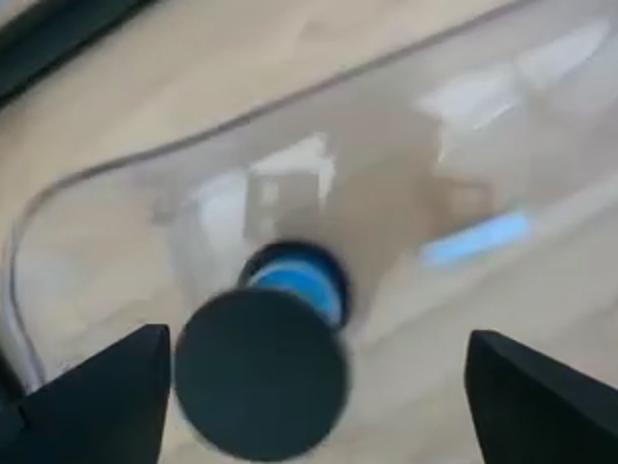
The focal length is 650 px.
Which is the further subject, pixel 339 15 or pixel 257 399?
pixel 339 15

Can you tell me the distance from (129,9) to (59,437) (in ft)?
0.72

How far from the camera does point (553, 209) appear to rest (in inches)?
9.97

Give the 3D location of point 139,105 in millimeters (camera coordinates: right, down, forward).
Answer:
(-69, -51, 258)

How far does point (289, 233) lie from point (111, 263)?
0.08m

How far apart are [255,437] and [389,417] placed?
0.12 m

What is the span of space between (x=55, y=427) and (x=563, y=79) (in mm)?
230

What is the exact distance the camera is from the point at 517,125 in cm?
25.0

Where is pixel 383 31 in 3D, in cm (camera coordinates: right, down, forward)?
(2.7, -7.6, 24.9)

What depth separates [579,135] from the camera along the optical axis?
0.817 feet

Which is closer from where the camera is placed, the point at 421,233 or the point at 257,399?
the point at 257,399

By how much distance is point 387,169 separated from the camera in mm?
256

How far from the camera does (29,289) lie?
0.27 m

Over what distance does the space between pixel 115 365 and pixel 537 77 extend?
0.21 meters

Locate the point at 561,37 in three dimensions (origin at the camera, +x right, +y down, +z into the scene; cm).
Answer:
(9.1, -7.1, 24.5)

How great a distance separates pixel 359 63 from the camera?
251 millimetres

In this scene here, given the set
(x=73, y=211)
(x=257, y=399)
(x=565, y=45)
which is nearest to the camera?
(x=257, y=399)

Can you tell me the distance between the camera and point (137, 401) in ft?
0.28

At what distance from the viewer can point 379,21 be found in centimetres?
24.8

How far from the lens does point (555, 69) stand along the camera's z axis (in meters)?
0.25

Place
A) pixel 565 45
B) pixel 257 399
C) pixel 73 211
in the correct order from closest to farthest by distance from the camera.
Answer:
pixel 257 399 → pixel 565 45 → pixel 73 211
